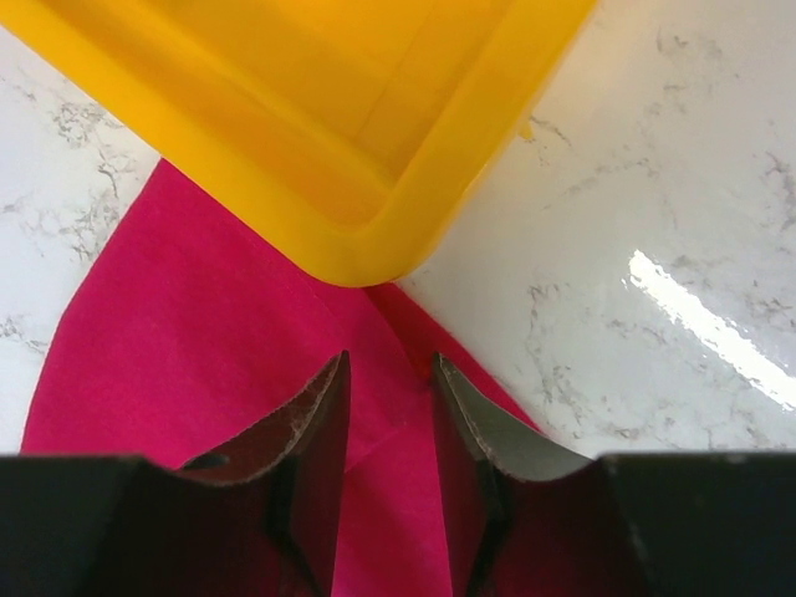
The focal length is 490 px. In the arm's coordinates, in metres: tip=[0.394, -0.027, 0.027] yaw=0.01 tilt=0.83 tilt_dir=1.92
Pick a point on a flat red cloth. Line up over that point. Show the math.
Flat red cloth: at (188, 323)
Spot straight below the gripper: (402, 359)
Error right in the picture: about -0.086 m
Error up in the picture: about 0.009 m
Picture right, in the arm's axes = (cos(yaw), sin(yaw)) = (cos(0.01), sin(0.01)) = (1.000, 0.010)
Picture up, in the arm's axes = (-sin(yaw), cos(yaw)) = (-0.010, 1.000)
Move = error right * picture right + error up * picture up = -0.086 * (1.000, 0.010) + 0.009 * (-0.010, 1.000) = (-0.086, 0.008) m
Goal = tip + move = (0.394, -0.027) + (-0.086, 0.008) = (0.308, -0.019) m
Distance to move = sqrt((-0.086)^2 + 0.008^2) = 0.086 m
Lined up already (within 0.02 m)? 0.086 >= 0.02, so no
